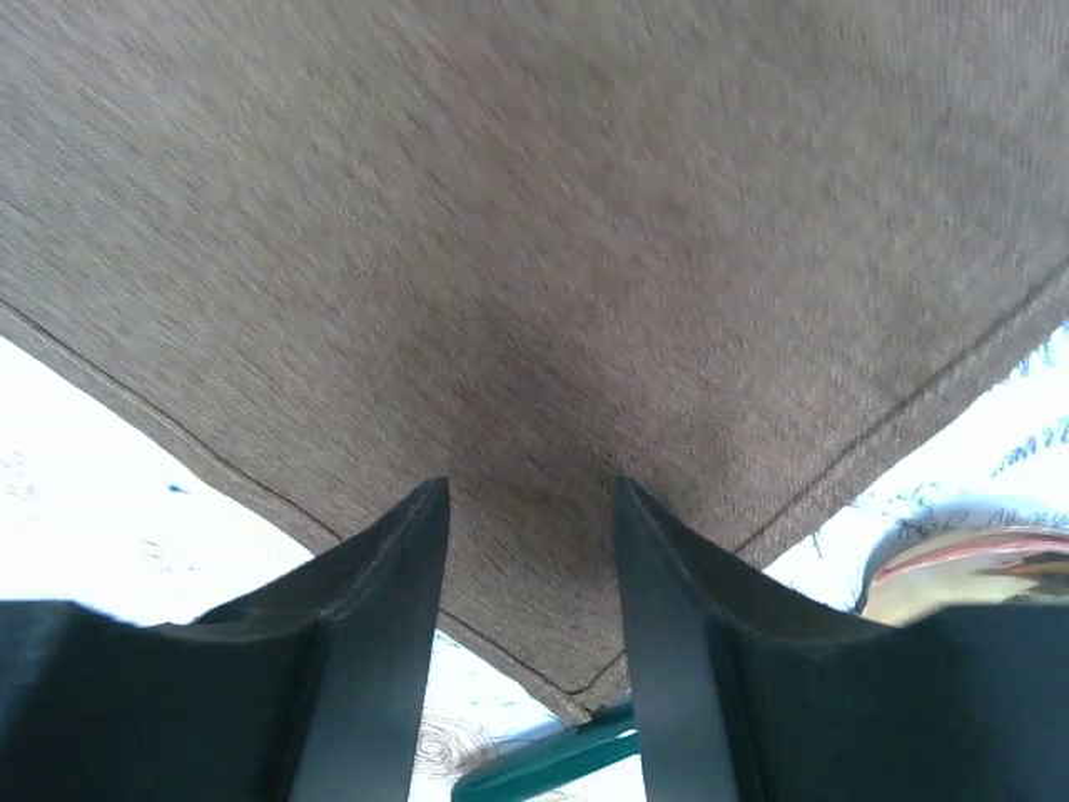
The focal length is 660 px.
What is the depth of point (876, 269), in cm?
12.3
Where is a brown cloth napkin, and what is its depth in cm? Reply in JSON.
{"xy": [714, 249], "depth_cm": 12.7}
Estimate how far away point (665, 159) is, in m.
0.121
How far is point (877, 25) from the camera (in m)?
0.107
